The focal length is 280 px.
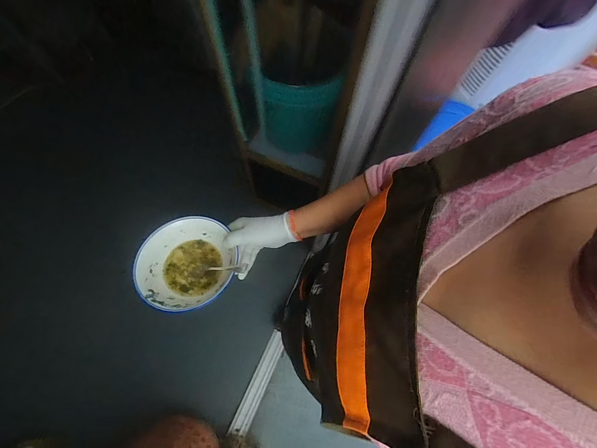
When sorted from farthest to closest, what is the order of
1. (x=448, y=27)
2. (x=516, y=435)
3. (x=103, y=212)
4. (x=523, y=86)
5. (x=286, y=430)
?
(x=103, y=212)
(x=286, y=430)
(x=448, y=27)
(x=523, y=86)
(x=516, y=435)

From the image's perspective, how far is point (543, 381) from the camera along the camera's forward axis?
6.34 inches

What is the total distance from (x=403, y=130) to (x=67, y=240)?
8.057 feet

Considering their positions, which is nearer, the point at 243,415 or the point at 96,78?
the point at 243,415

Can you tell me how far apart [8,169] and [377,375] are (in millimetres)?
2665

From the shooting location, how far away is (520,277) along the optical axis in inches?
7.27

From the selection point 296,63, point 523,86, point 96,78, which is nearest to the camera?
point 523,86

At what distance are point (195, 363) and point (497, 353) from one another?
2211 mm

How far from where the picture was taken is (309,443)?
1.178 m

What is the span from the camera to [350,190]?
0.472 metres

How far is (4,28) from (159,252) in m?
1.925

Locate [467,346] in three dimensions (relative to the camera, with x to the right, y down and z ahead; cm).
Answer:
(11.9, 8.6, 19.6)

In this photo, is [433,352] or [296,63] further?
[296,63]

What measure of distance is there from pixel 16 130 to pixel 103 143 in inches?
19.07

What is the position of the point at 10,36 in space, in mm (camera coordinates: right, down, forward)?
(-1567, -1018, 1514)

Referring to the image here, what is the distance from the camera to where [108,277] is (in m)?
2.089

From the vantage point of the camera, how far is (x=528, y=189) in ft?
0.655

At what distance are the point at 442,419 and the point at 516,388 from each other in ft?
0.207

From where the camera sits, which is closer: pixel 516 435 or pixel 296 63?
pixel 516 435

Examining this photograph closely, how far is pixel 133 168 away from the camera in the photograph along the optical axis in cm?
230.3

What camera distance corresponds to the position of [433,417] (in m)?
0.211

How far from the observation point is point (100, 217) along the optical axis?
2.274 metres

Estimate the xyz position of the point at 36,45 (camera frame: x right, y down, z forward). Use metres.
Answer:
(-1.483, -1.012, 1.578)
